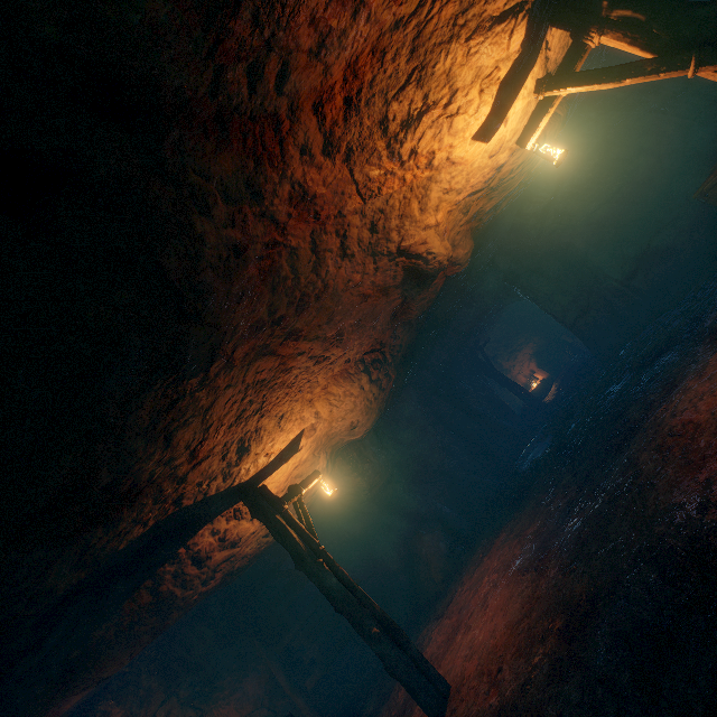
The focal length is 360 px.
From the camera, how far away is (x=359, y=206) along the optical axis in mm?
5219

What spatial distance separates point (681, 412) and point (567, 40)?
576 cm

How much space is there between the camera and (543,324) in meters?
21.6

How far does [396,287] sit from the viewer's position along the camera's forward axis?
295 inches

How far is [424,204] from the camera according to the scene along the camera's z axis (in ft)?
19.8

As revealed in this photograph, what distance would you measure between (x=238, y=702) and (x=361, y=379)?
11.0 metres

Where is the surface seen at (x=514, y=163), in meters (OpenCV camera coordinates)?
(2.94, -3.68, 6.75)

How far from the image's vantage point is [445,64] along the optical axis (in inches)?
160

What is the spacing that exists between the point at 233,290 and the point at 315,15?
8.39ft

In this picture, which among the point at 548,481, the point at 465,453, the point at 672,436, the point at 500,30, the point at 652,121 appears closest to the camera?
the point at 500,30

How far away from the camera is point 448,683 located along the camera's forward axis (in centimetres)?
577

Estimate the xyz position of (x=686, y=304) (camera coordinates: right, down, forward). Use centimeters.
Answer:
(860, -143, 941)

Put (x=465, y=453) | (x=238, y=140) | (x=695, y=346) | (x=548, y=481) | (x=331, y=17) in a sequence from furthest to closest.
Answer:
(x=465, y=453), (x=548, y=481), (x=695, y=346), (x=238, y=140), (x=331, y=17)

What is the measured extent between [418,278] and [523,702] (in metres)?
6.69

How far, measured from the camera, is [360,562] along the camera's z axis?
514 inches

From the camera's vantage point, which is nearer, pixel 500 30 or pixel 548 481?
pixel 500 30

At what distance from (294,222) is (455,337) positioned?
11297 millimetres

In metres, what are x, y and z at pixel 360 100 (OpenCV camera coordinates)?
(0.02, -2.82, 3.91)

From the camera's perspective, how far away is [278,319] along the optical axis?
5.54 m

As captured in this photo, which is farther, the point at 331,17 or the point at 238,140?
the point at 238,140

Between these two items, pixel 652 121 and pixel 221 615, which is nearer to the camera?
pixel 652 121

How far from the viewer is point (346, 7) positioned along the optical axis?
2.82 m

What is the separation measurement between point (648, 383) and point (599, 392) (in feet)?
10.8
